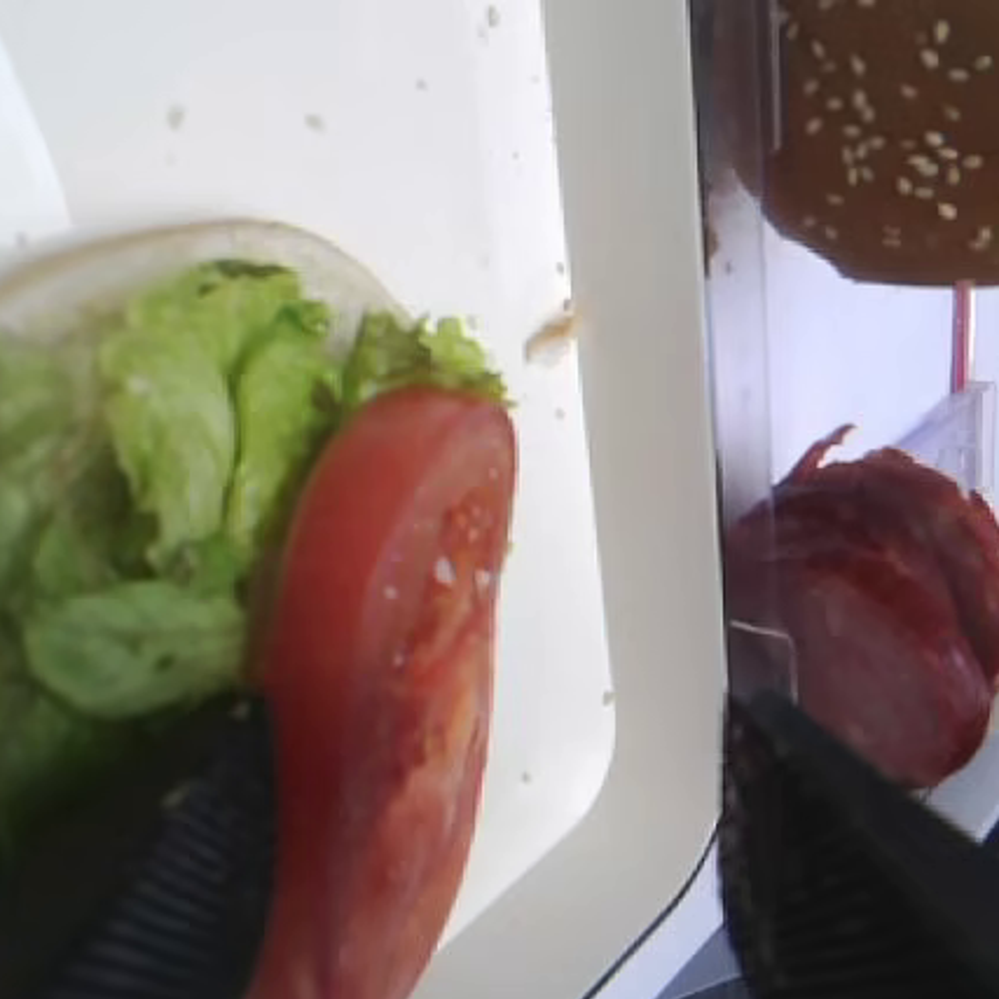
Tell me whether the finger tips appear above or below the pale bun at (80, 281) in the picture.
In the picture, the finger tips are below the pale bun at (80, 281).

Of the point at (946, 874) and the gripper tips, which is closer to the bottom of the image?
The point at (946, 874) is closer to the bottom edge than the gripper tips.

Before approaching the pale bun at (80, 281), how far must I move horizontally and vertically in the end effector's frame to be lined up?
Move 4.8 cm to the left and 4.6 cm up.

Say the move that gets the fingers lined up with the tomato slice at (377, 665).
1.4 cm to the left and 0.4 cm up.

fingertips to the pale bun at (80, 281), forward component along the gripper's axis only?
That'd be 2.9 cm.

